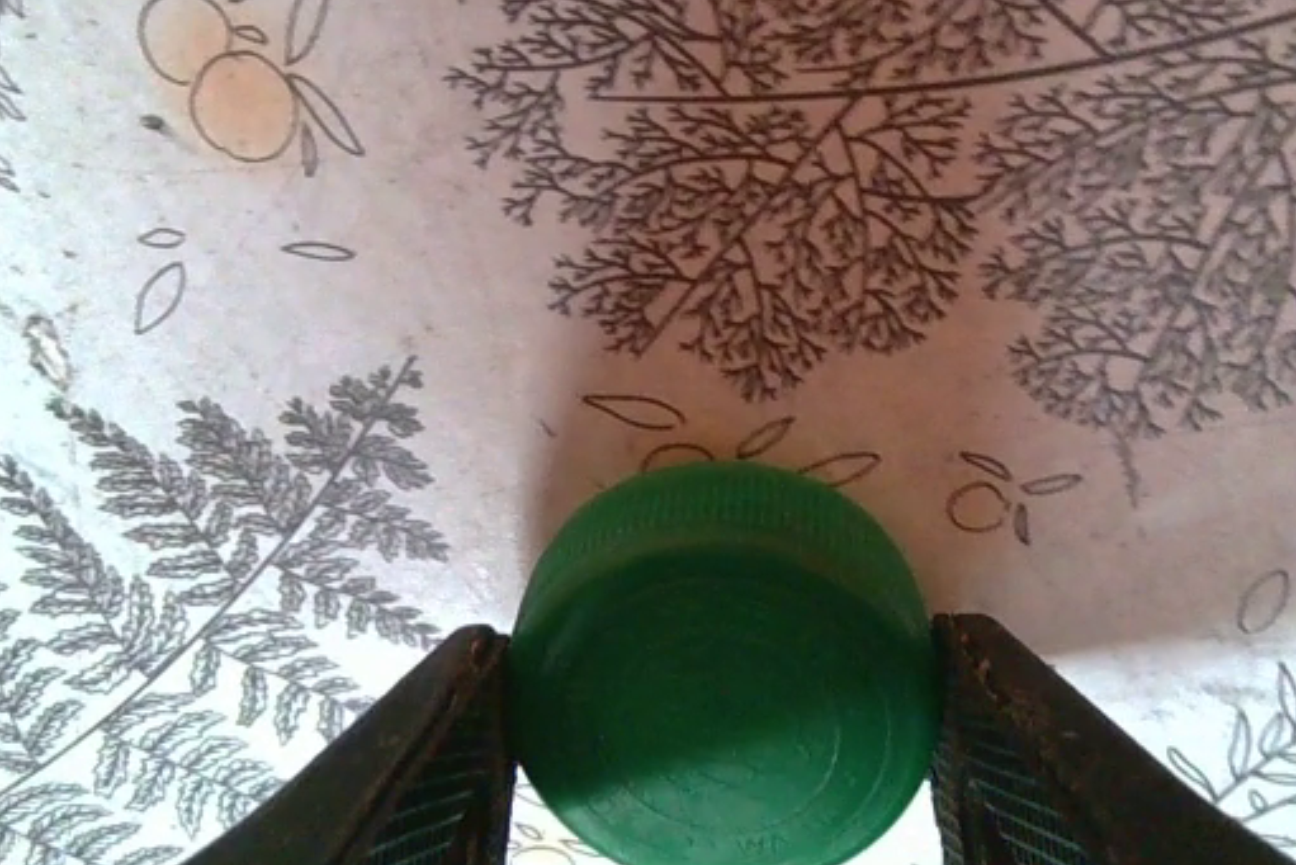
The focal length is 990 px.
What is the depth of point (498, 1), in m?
0.08
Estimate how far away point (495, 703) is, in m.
0.09
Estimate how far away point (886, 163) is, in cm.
8.4
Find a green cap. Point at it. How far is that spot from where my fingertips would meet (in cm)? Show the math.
Where the fingertips would meet: at (724, 669), depth ≈ 9.6 cm
Green cap: at (726, 673), depth ≈ 8.7 cm
Forward = object depth - fingertip depth = 8.7 - 9.6 = -0.9 cm
Right of the fingertips ≈ 0.0 cm
Down from the fingertips ≈ -0.3 cm
Straight-line distance = sqrt(forward^2 + right^2 + down^2) = sqrt((-0.9)^2 + 0.0^2 + (-0.3)^2) = 0.9 cm
